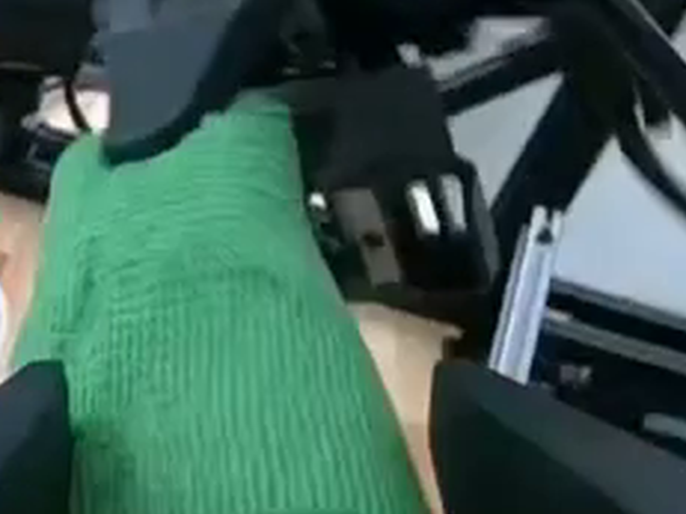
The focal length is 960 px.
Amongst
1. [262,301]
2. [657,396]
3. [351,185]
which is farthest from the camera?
[657,396]

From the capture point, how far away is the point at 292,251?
0.450 feet

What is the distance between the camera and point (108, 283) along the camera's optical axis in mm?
130

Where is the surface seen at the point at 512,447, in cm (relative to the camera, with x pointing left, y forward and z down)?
(-1.4, 9.0, 1.7)

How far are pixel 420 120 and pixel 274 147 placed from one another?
0.077 m

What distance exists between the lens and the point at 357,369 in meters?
0.122

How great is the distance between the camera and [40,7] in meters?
0.580

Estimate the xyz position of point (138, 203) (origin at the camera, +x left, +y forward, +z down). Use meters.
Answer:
(0.032, 0.145, -0.008)

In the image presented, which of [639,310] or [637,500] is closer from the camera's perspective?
[637,500]

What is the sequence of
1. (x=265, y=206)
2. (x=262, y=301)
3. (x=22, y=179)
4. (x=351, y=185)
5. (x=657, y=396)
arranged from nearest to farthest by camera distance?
(x=262, y=301), (x=265, y=206), (x=351, y=185), (x=22, y=179), (x=657, y=396)

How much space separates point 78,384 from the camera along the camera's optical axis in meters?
0.115

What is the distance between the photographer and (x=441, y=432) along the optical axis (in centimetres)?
10.8

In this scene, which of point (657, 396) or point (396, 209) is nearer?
point (396, 209)

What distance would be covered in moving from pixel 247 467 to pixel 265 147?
2.85 inches

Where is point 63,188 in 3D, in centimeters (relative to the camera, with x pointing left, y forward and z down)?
(4.8, 16.0, -1.2)

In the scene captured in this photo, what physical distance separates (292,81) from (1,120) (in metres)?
0.476

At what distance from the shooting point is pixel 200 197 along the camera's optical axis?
0.145 metres

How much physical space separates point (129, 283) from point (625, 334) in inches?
27.32

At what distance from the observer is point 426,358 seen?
68.4cm

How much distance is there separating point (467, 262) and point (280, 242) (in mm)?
123

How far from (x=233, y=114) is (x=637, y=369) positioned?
24.87 inches

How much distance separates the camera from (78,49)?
1.977ft

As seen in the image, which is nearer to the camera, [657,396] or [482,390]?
[482,390]
